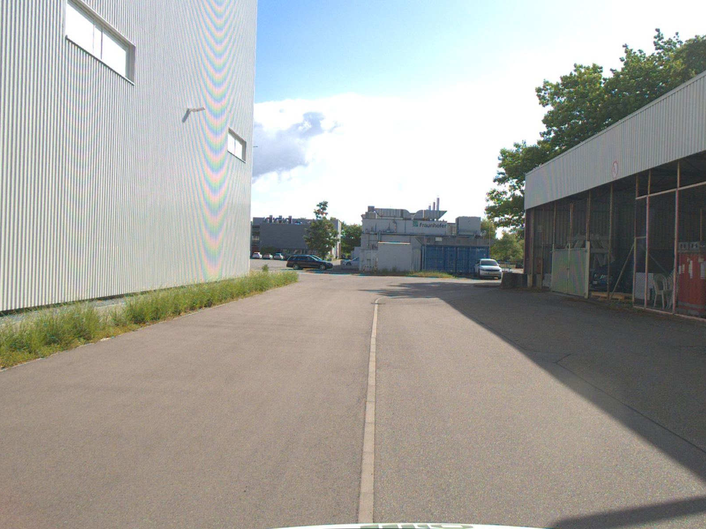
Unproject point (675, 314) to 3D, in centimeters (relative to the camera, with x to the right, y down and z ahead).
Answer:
(836, 124, 1817)

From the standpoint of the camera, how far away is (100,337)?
11.2 meters

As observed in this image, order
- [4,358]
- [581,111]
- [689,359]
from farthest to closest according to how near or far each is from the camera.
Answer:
[581,111], [689,359], [4,358]

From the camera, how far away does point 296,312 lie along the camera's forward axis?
62.2 ft

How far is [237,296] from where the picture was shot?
21768 mm

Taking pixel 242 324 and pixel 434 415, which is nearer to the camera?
pixel 434 415

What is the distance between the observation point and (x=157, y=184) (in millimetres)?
21844

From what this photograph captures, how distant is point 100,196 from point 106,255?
146cm

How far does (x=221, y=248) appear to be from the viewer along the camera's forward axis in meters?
30.8

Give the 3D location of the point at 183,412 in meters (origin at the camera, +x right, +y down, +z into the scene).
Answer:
(-1.61, 1.34, 6.84)

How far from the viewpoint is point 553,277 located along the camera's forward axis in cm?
3165

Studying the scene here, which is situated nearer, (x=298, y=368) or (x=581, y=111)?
(x=298, y=368)

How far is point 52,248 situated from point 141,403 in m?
9.08

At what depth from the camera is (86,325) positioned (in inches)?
415

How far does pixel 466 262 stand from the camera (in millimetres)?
65203

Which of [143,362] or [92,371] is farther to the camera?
[143,362]

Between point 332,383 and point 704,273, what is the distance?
12480 mm

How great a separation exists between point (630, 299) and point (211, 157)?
1648 cm

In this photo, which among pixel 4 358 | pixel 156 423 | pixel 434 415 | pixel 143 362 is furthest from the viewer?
pixel 143 362

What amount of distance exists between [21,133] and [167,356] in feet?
20.2

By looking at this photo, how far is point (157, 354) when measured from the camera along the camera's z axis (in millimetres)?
10265

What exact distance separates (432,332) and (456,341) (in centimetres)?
168

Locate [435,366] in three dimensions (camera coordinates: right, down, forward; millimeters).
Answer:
(1188, 1395, 10208)
